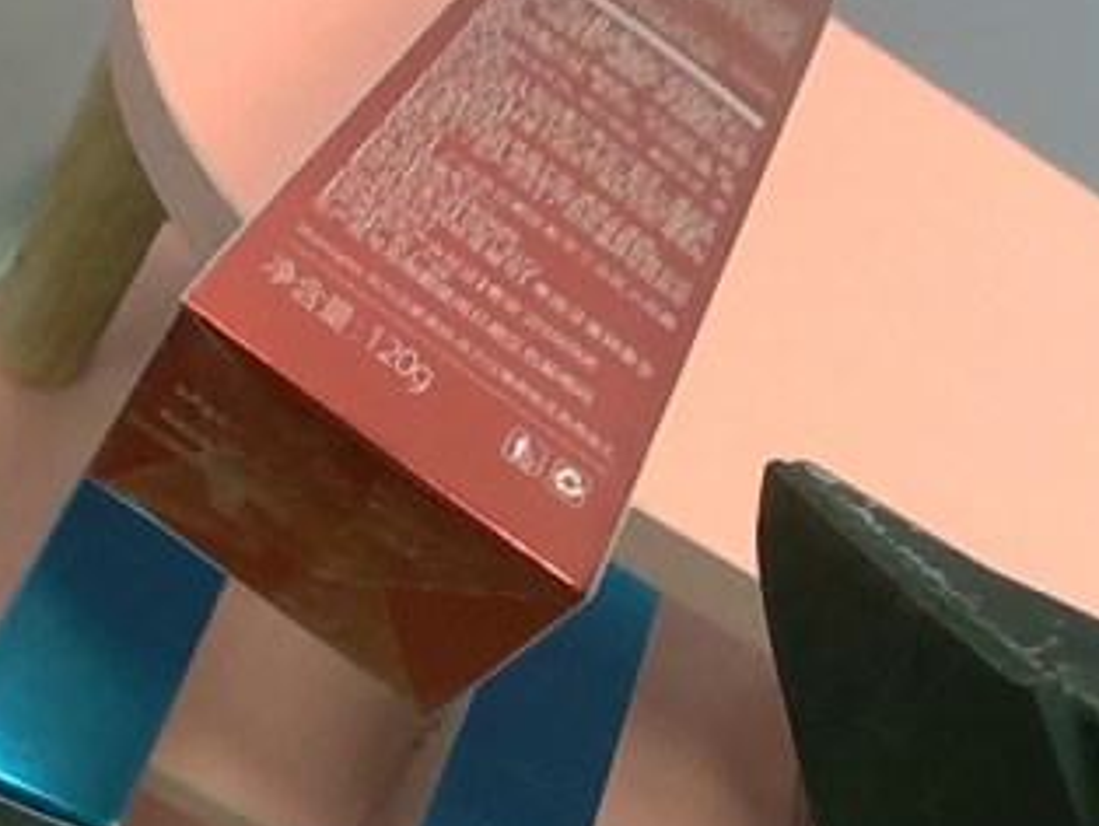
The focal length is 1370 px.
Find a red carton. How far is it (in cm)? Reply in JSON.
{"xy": [393, 411], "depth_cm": 15.2}
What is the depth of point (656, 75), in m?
0.214
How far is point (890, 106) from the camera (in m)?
0.329
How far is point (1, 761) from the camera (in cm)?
26.0
